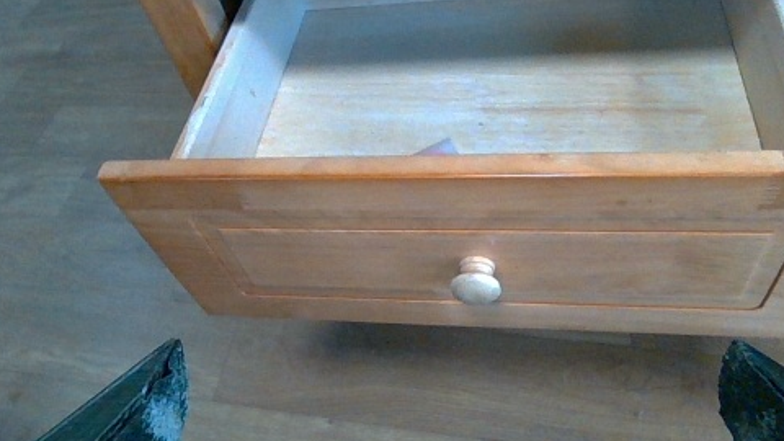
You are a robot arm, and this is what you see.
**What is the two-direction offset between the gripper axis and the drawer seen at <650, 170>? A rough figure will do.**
0.10 m right, 0.05 m down

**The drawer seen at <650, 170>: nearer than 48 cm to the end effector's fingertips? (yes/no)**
Yes

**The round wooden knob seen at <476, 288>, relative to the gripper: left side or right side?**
Right

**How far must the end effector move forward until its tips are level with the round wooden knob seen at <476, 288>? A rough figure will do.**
0.19 m

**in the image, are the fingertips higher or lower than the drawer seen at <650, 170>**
Lower

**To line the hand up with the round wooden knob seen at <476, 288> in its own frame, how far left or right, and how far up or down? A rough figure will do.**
0.04 m right, 0.13 m down

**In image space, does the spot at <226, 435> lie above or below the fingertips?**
Below

